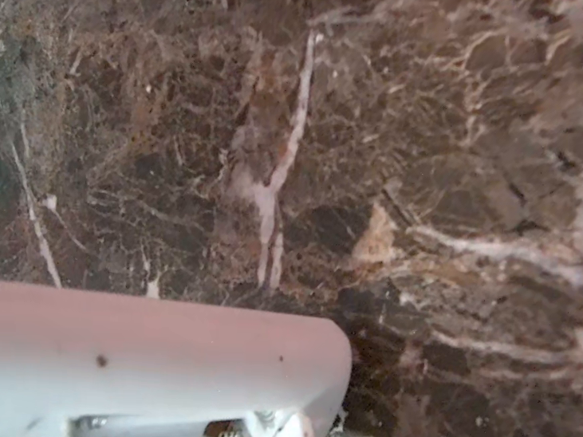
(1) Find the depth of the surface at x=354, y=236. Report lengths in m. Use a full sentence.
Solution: The z-distance from the camera to the surface at x=354, y=236 is 0.146 meters.
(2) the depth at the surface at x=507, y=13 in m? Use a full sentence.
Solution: The distance between the camera and the surface at x=507, y=13 comes out to 0.130 meters.
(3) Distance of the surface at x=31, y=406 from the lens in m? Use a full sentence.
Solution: The camera is separated from the surface at x=31, y=406 by 0.083 meters.
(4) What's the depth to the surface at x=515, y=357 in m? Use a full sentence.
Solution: In this image, the depth of the surface at x=515, y=357 is roughly 0.115 meters.
